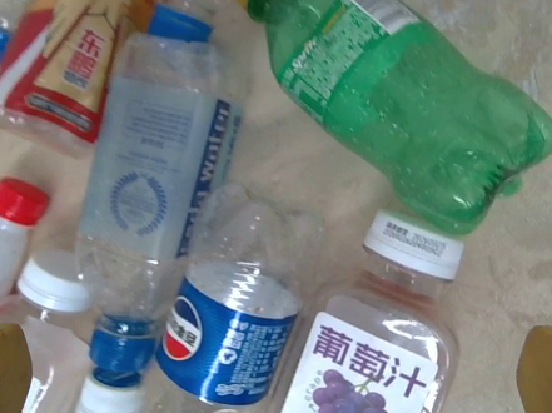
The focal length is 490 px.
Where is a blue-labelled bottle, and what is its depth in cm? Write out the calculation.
Location: (235, 308)
Edge pixels: (167, 321), (280, 357)
Size in the image = sqrt((280 - 167)**2 + (357 - 321)**2) = 119 px
True size ~ 5.2 cm
Depth = focal length * true size / size in the image = 490 * 5.2 / 119 = 21.4 cm
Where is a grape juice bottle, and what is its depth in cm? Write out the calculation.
Location: (368, 373)
Edge pixels: (300, 336), (447, 392)
Size in the image = sqrt((447 - 300)**2 + (392 - 336)**2) = 157 px
True size ~ 6.3 cm
Depth = focal length * true size / size in the image = 490 * 6.3 / 157 = 19.7 cm
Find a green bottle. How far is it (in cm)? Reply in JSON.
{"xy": [449, 130], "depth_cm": 17.3}
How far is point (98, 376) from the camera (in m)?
0.24
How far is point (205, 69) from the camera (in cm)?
22.1
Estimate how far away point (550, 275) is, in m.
0.22
